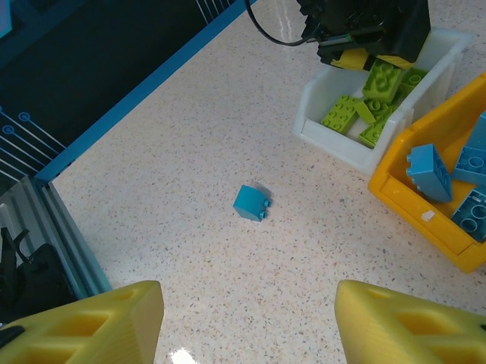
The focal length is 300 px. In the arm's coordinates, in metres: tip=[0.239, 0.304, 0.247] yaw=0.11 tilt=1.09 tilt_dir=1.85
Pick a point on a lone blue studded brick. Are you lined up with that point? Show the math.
Lone blue studded brick: pixel (250, 202)
Where the gripper would land if it went straight down: (325, 357)
Gap right in the picture ≈ -0.061 m
Gap up in the picture ≈ 0.164 m
Picture right, in the arm's axes = (cos(yaw), sin(yaw)) = (cos(0.11), sin(0.11)) = (0.994, 0.110)
Picture up, in the arm's axes = (-sin(yaw), cos(yaw)) = (-0.110, 0.994)
Move = gap right * picture right + gap up * picture up = -0.061 * (0.994, 0.110) + 0.164 * (-0.110, 0.994) = (-0.079, 0.156) m
Target = tip + move = (0.239, 0.304) + (-0.079, 0.156) = (0.160, 0.460) m
Length of the move = sqrt((-0.079)^2 + 0.156^2) = 0.175 m
Lined up (within 0.02 m)? 0.175 >= 0.02, so no
